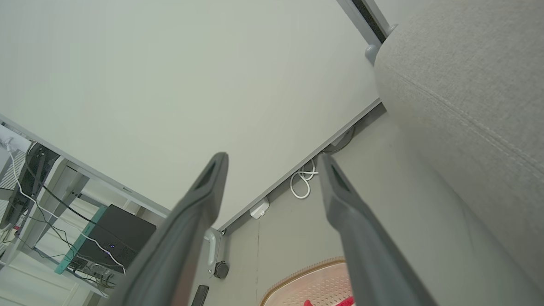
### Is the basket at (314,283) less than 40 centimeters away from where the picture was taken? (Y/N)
N

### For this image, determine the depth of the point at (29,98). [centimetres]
66.0 centimeters

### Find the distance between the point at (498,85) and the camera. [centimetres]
18.8 centimeters

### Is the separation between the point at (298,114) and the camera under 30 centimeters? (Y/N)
N

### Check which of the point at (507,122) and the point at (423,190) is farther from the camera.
the point at (423,190)

